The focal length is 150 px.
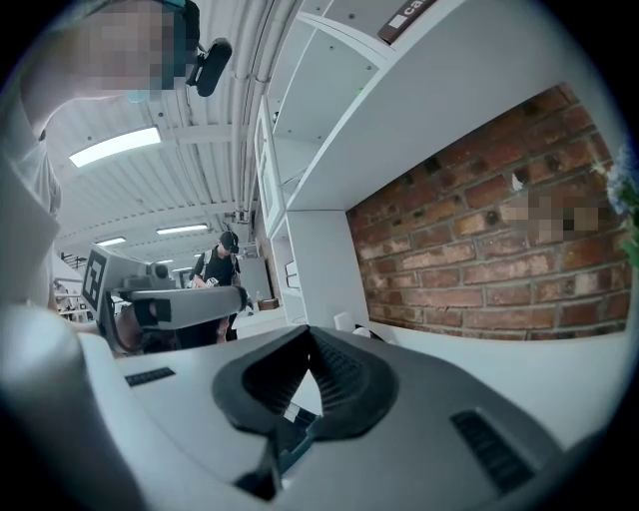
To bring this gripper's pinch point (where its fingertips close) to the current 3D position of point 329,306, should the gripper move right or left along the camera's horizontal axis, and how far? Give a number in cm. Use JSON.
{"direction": "right", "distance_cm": 6.3}

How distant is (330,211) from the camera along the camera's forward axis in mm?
512

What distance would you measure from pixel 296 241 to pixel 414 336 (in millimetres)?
441

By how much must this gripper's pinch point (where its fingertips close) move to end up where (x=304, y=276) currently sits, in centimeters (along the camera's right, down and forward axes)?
(-1.4, 1.3, 32.0)

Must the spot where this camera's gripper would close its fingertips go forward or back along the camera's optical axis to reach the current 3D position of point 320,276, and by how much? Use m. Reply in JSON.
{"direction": "forward", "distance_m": 0.341}

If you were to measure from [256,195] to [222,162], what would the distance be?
0.92 meters

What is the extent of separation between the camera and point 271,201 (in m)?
0.60

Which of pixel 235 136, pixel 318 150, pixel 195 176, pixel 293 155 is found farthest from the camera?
pixel 195 176

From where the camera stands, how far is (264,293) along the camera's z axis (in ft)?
8.38

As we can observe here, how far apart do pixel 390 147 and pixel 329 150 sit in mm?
120

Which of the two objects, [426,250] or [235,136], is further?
[235,136]

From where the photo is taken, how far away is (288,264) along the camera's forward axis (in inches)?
25.14

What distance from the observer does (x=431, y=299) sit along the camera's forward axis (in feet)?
1.19

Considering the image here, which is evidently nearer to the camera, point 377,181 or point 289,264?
point 377,181

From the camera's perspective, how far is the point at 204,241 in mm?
3790

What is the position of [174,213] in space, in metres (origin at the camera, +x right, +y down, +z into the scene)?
(-2.973, -0.888, 2.550)

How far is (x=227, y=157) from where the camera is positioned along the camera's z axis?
1.85 metres

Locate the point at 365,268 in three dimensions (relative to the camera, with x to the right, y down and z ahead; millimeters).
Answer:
(225, 62, 599)

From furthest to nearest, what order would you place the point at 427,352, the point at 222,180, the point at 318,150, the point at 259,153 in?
the point at 222,180, the point at 259,153, the point at 318,150, the point at 427,352

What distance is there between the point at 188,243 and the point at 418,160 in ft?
16.40

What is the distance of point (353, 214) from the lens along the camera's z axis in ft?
2.01

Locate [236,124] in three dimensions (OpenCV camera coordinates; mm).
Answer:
(-704, -1219, 1069)

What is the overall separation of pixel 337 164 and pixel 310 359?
12.21 inches

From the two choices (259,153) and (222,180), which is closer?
(259,153)

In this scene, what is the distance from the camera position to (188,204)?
2608 millimetres

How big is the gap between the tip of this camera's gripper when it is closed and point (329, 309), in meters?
0.36

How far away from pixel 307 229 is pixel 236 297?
0.36 m
